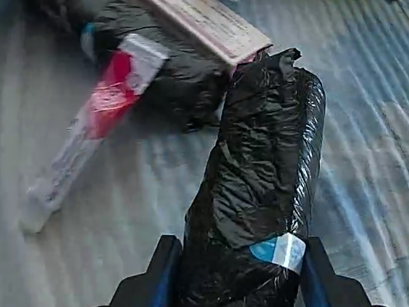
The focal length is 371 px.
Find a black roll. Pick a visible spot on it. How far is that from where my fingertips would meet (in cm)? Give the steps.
Where the fingertips would meet: pixel (235, 249), depth ≈ 13.1 cm
Black roll: pixel (244, 257), depth ≈ 10.4 cm
Ahead = object depth - fingertip depth = 10.4 - 13.1 = -2.7 cm
Right of the fingertips ≈ 0.3 cm
Down from the fingertips ≈ -0.5 cm
Straight-line distance = √(ahead² + right² + down²) = √((-2.7)² + 0.3² + (-0.5)²) = 2.8 cm
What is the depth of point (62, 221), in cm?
14.0
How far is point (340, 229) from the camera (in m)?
0.150
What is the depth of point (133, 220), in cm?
14.3
